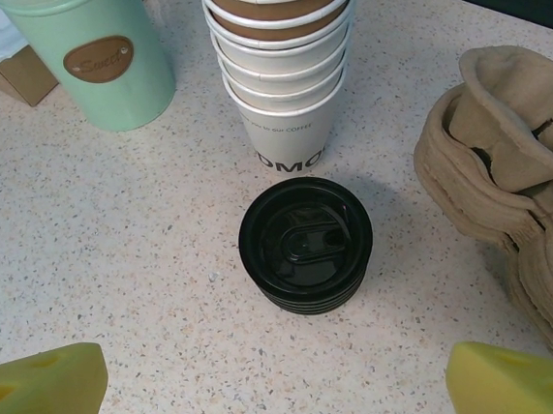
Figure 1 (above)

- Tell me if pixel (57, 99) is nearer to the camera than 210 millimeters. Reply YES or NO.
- NO
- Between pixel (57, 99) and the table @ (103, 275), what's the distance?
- ~226 millimeters
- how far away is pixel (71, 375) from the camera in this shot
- ~78 millimeters
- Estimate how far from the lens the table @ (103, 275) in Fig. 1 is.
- ~324 millimeters
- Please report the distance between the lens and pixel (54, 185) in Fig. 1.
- ~370 millimeters
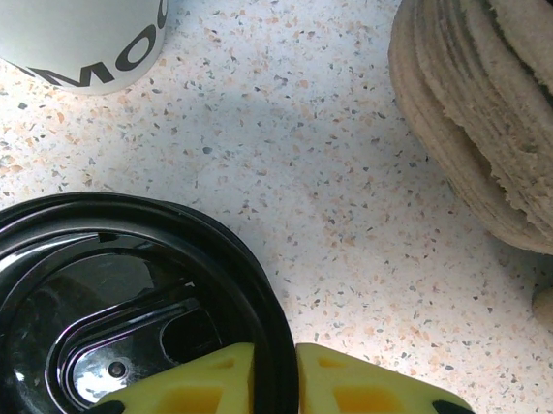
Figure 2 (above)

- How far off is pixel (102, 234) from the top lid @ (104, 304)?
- ~19 millimeters
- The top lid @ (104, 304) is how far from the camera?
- ~98 millimeters
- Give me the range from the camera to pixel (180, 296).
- ~99 millimeters
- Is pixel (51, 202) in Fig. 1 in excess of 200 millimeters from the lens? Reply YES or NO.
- YES
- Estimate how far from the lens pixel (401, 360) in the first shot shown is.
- ~279 millimeters
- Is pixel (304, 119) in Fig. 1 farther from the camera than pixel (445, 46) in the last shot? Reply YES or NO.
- YES
